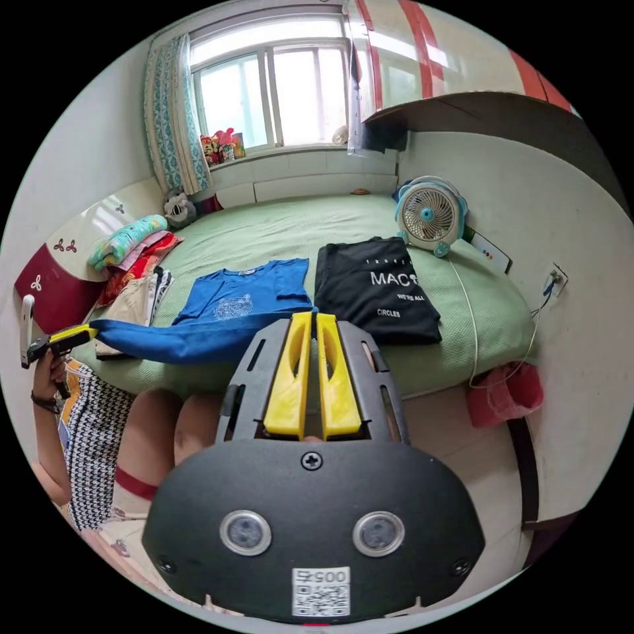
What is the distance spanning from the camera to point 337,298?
0.397 metres

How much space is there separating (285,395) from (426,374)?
16.40 inches

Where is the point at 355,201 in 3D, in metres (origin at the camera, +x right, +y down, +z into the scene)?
(0.270, -0.883, 1.176)

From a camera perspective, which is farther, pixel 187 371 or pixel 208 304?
pixel 208 304

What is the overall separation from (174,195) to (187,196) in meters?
0.156

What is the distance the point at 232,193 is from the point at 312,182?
703mm

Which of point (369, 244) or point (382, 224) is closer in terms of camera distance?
point (369, 244)

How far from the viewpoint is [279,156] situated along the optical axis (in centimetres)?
111.8

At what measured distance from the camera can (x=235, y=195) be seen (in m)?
1.284

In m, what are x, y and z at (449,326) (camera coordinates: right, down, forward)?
(0.324, 0.013, 0.391)

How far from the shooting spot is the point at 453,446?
56.8 cm

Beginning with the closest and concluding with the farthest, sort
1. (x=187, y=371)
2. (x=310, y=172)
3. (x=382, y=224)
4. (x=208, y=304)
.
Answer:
(x=187, y=371)
(x=208, y=304)
(x=382, y=224)
(x=310, y=172)

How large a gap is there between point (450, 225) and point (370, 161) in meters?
1.268

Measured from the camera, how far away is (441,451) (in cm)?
56.8

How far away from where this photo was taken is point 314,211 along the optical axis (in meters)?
1.040

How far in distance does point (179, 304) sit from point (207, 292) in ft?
0.372

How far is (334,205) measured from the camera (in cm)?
111.4

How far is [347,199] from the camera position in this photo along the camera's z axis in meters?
1.228

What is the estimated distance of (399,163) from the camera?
120.6 cm

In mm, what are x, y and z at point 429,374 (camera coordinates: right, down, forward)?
(259, 123, 377)

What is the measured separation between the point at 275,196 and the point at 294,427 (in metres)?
1.751

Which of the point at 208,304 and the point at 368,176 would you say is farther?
the point at 368,176

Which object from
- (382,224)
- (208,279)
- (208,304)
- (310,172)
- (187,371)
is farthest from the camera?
(310,172)
